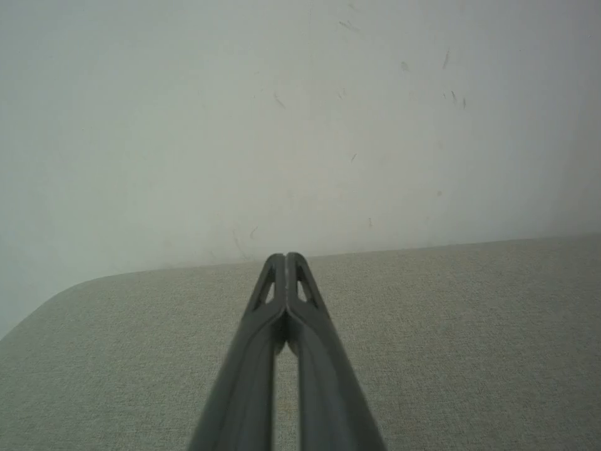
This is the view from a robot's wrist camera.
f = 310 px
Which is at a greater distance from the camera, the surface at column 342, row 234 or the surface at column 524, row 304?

the surface at column 342, row 234

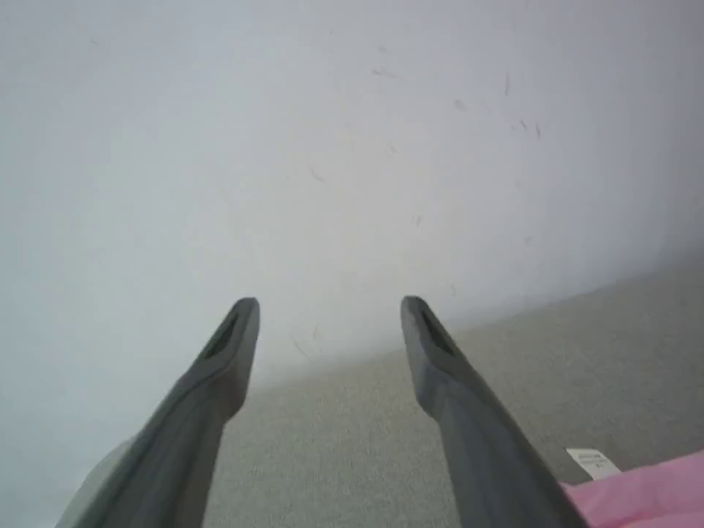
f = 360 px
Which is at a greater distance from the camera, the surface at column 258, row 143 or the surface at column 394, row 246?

the surface at column 394, row 246

